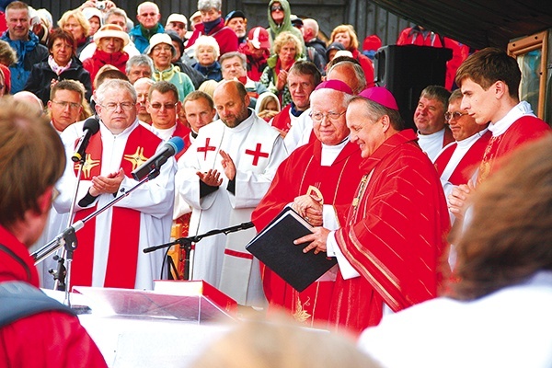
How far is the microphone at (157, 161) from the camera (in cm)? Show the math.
Opposite edges: (136, 180), (183, 140)
Physical size across the line of sight ≈ 34.7 cm
Size in the image = √((183 − 136)² + (180 − 140)²) = 62 px
Focal length ≈ 1990 px
Depth = focal length × physical size / size in the image = 1990 × 34.7 / 62 = 1113.8 cm
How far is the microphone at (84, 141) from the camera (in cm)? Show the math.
Opposite edges: (94, 116), (78, 163)
Physical size across the line of sight ≈ 27.6 cm
Size in the image = √((94 − 78)² + (163 − 116)²) = 50 px
Depth = focal length × physical size / size in the image = 1990 × 27.6 / 50 = 1098.5 cm
